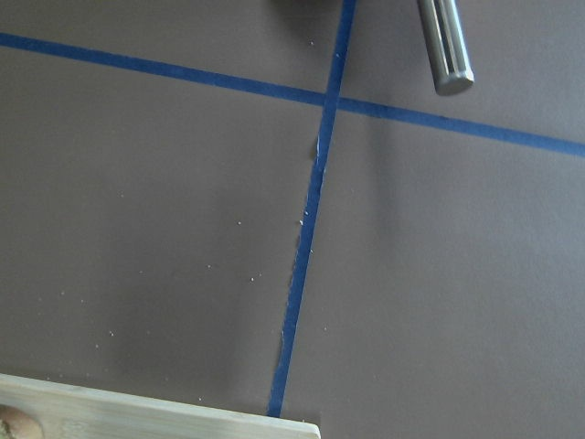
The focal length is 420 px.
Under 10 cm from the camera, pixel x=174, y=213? no
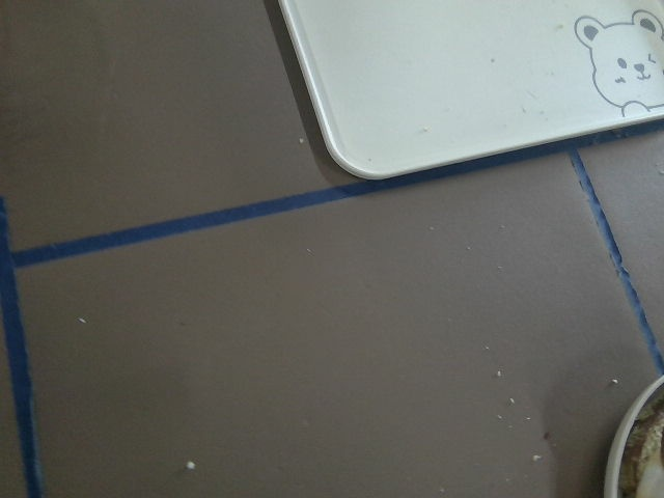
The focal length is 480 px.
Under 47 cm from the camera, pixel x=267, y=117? yes
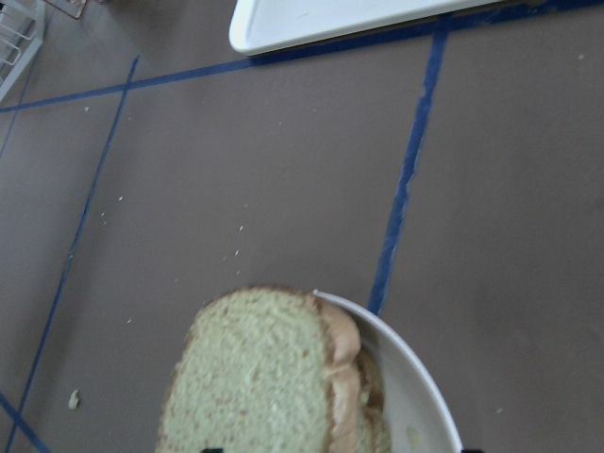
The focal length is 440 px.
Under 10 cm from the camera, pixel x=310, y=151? no
